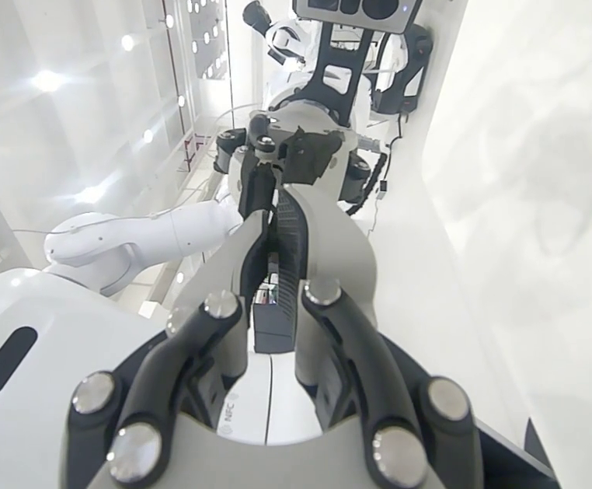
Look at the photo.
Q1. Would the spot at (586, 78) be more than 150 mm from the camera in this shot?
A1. yes

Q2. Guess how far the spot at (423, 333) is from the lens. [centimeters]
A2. 242.4 cm

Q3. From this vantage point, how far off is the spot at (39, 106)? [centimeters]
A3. 404.7 cm

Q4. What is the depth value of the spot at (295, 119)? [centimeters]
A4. 21.7 cm

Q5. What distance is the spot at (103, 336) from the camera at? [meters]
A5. 0.410 m

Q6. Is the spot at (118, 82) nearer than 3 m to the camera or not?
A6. no

